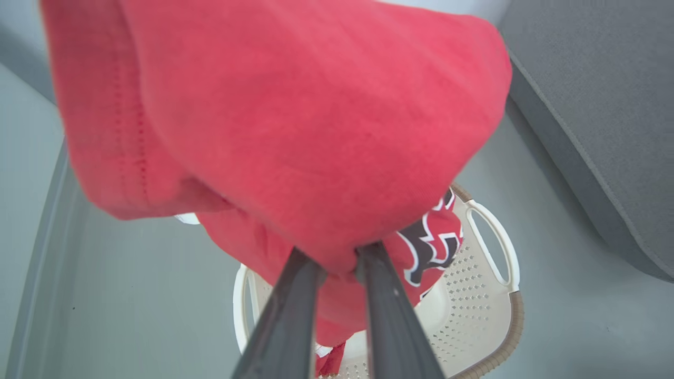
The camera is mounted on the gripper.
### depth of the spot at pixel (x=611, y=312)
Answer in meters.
Around 0.407 meters.

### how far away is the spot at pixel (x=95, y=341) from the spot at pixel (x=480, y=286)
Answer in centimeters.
Close to 56.4 centimeters.

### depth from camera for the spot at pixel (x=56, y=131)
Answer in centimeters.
About 42.3 centimeters.

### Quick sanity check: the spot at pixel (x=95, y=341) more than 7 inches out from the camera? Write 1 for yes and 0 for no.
1

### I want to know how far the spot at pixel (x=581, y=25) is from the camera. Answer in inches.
Around 14.0 inches.

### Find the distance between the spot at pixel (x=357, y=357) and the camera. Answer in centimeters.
Maybe 35.5 centimeters.

